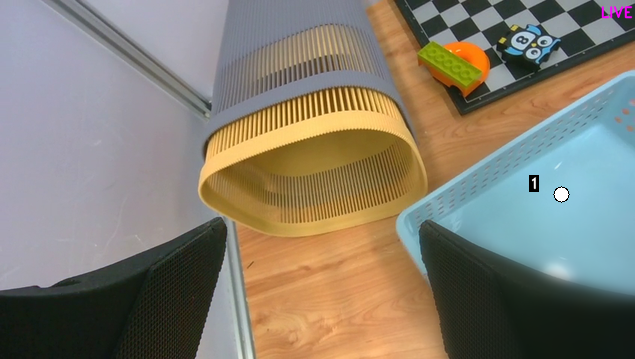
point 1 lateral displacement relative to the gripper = Right: 28.1cm.
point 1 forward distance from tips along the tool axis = 15.6cm.
